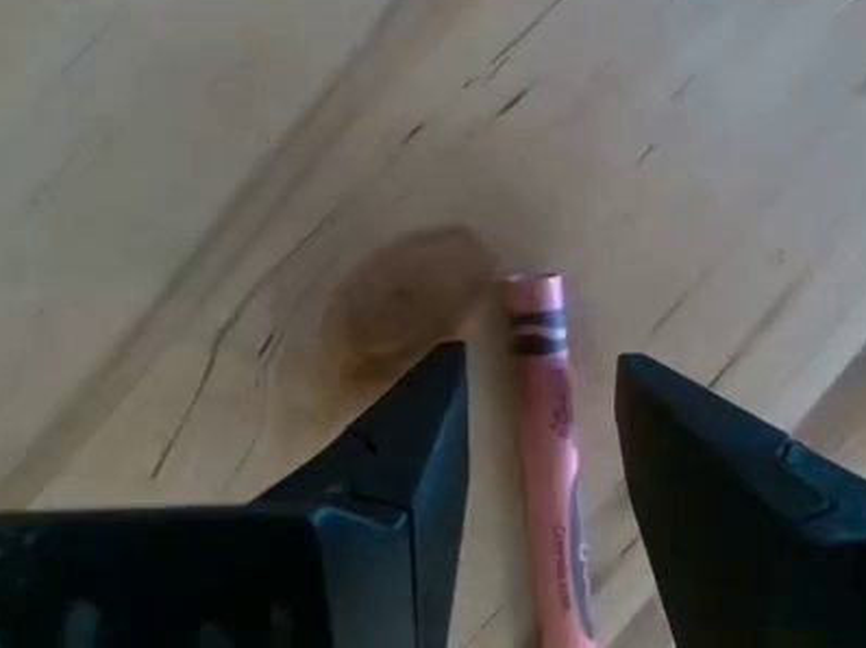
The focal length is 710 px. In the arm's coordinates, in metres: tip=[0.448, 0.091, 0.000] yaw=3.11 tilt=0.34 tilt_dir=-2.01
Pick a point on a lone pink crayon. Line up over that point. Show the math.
Lone pink crayon: pixel (547, 464)
Where the gripper would land: (557, 375)
Gap right in the image: about -0.001 m
Gap up in the image: about -0.015 m
Image right, in the arm's axes = (cos(yaw), sin(yaw)) = (cos(3.11), sin(3.11)) = (-1.000, 0.032)
Image up, in the arm's axes = (-sin(yaw), cos(yaw)) = (-0.032, -1.000)
Move = gap right * image right + gap up * image up = -0.001 * (-1.000, 0.032) + (-0.015) * (-0.032, -1.000) = (0.001, 0.015) m
New position = tip + move = (0.448, 0.091) + (0.001, 0.015) = (0.449, 0.106) m
Distance to move = sqrt(0.001^2 + 0.015^2) = 0.015 m
Lined up already (within 0.02 m)? 0.015 < 0.02, so yes
